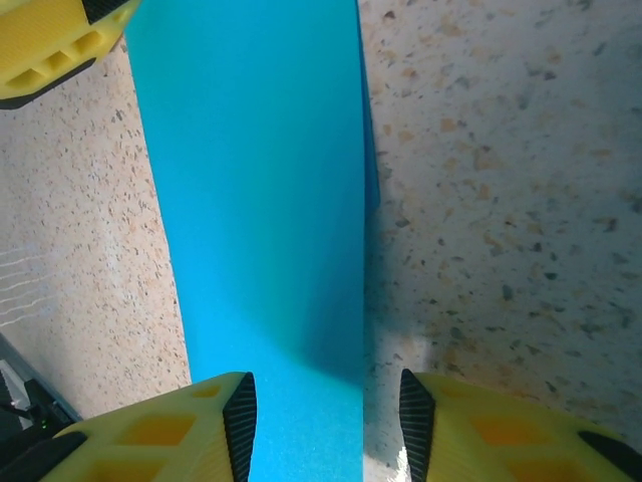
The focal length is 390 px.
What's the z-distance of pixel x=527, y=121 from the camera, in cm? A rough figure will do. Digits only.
7
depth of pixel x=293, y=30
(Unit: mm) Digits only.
92
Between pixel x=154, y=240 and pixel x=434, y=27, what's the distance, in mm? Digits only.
138
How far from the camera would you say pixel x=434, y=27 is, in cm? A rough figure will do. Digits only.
7
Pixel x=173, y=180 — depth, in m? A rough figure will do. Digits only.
0.14
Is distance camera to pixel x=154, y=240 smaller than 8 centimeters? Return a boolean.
false
